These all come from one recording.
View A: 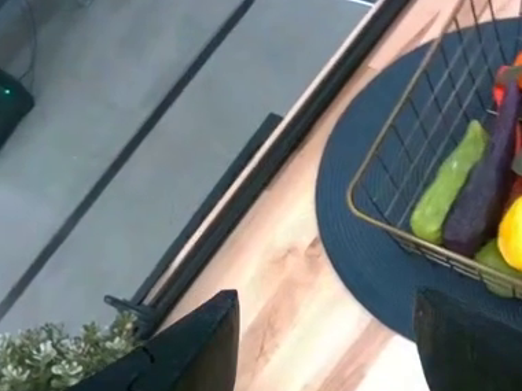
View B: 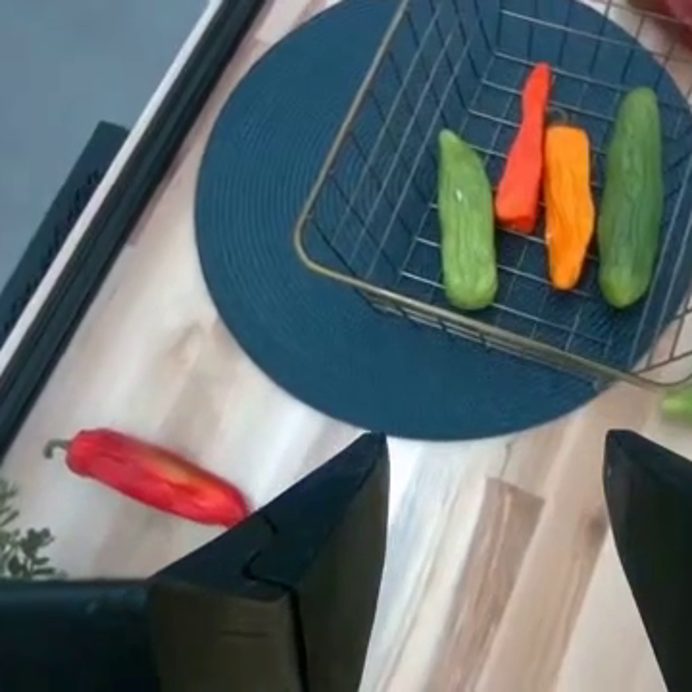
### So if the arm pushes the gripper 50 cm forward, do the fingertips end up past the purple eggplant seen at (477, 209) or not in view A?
yes

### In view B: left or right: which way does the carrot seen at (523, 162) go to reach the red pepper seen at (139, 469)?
left

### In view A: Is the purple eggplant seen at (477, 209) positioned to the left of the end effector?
no

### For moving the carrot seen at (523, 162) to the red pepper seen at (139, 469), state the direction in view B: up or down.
down

